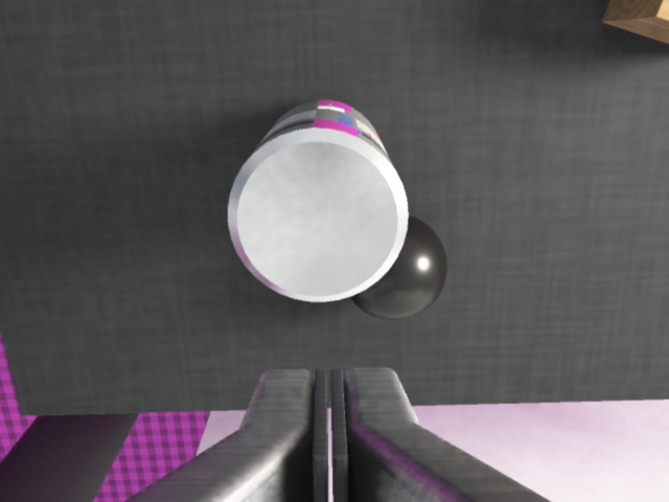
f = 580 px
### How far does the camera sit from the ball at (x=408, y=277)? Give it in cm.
about 28.5cm

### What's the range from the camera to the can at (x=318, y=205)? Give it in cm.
about 20.6cm

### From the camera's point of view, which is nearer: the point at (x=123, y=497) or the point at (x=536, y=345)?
the point at (x=536, y=345)

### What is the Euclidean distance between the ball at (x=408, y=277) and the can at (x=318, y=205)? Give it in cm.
about 9.4cm

